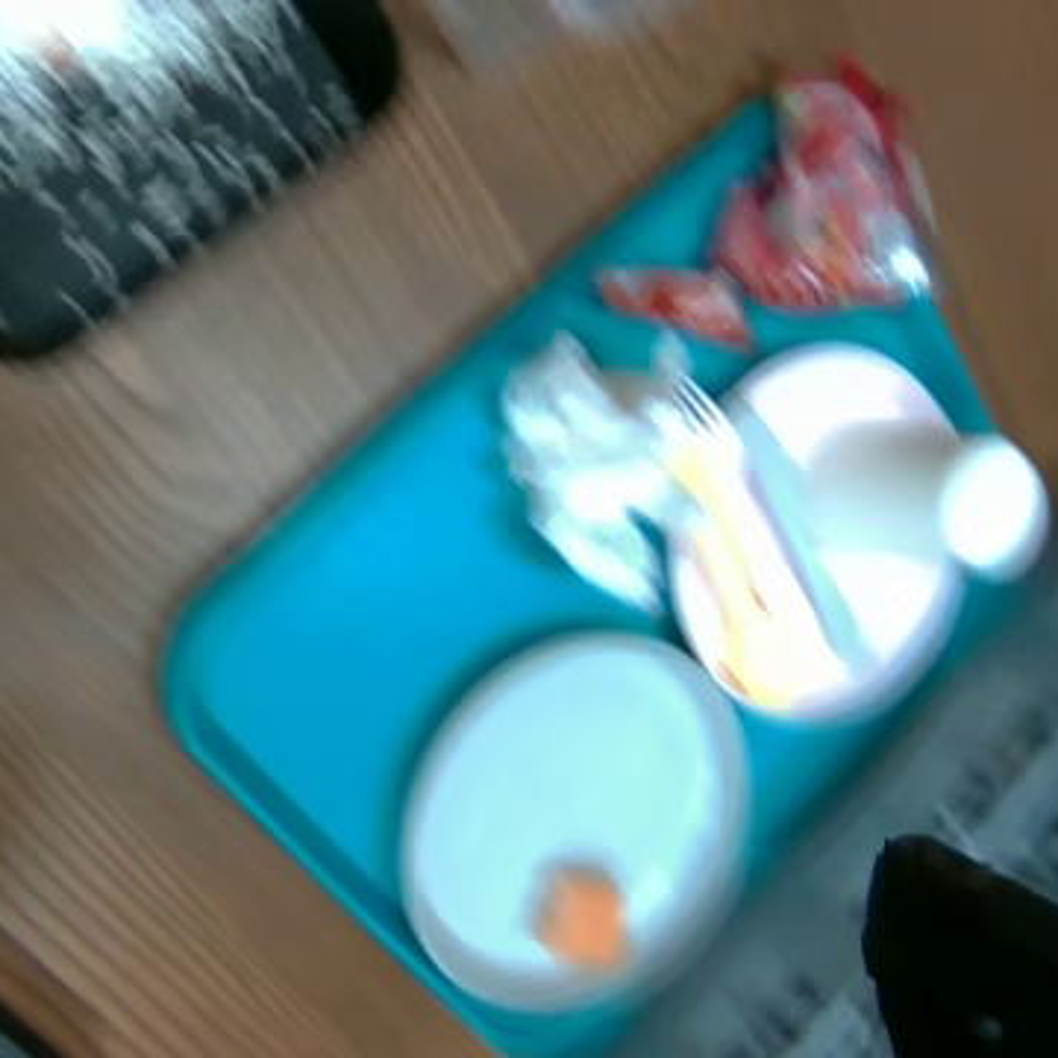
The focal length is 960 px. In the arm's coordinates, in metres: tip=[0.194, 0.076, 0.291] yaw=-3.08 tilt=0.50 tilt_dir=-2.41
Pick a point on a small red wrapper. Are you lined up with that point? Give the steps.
Small red wrapper: at (686, 298)
Spot straight below the gripper: (108, 503)
Offset right in the picture: about 0.244 m
Offset up in the picture: about 0.087 m
Picture right, in the arm's axes = (cos(yaw), sin(yaw)) = (cos(-3.08), sin(-3.08)) = (-0.998, -0.062)
Picture up, in the arm's axes = (-sin(yaw), cos(yaw)) = (0.062, -0.998)
Move = offset right * picture right + offset up * picture up = 0.244 * (-0.998, -0.062) + 0.087 * (0.062, -0.998) = (-0.238, -0.102) m
New position = tip + move = (0.194, 0.076) + (-0.238, -0.102) = (-0.044, -0.026) m
Length of the move = sqrt((-0.238)^2 + (-0.102)^2) = 0.259 m
Lined up (within 0.02 m)? 0.259 >= 0.02, so no
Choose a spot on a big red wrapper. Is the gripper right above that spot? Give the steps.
Big red wrapper: at (815, 239)
Spot straight below the gripper: (108, 503)
Offset right in the picture: about 0.311 m
Offset up in the picture: about 0.116 m
Picture right, in the arm's axes = (cos(yaw), sin(yaw)) = (cos(-3.08), sin(-3.08)) = (-0.998, -0.062)
Picture up, in the arm's axes = (-sin(yaw), cos(yaw)) = (0.062, -0.998)
Move = offset right * picture right + offset up * picture up = 0.311 * (-0.998, -0.062) + 0.116 * (0.062, -0.998) = (-0.303, -0.135) m
New position = tip + move = (0.194, 0.076) + (-0.303, -0.135) = (-0.109, -0.059) m
Length of the move = sqrt((-0.303)^2 + (-0.135)^2) = 0.332 m
Lined up (within 0.02 m)? 0.332 >= 0.02, so no
